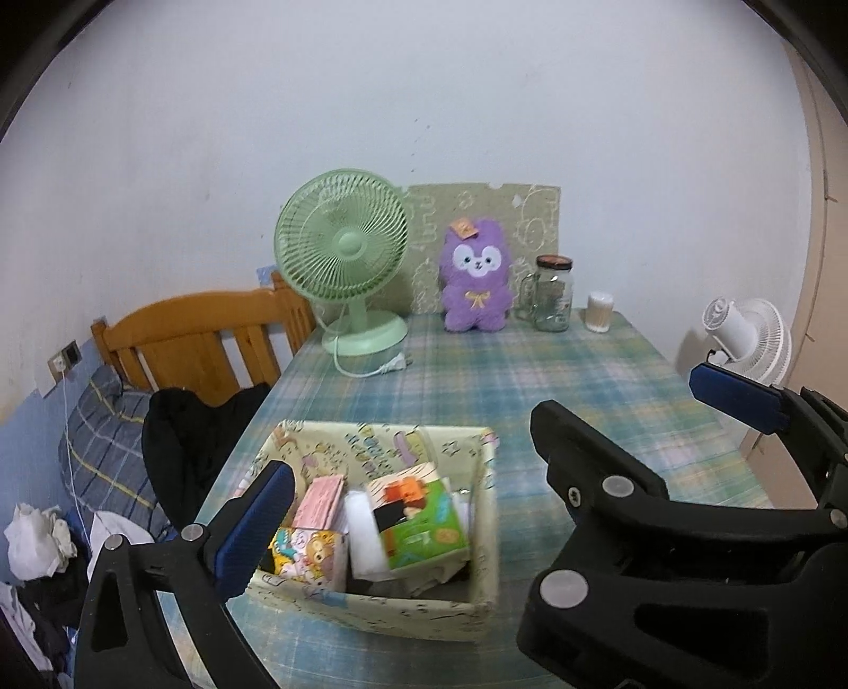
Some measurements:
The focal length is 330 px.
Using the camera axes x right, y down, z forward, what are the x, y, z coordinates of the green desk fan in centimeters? -12.6, -19.1, 43.1
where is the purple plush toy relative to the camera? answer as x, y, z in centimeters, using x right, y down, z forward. 9.0, -21.7, 57.9
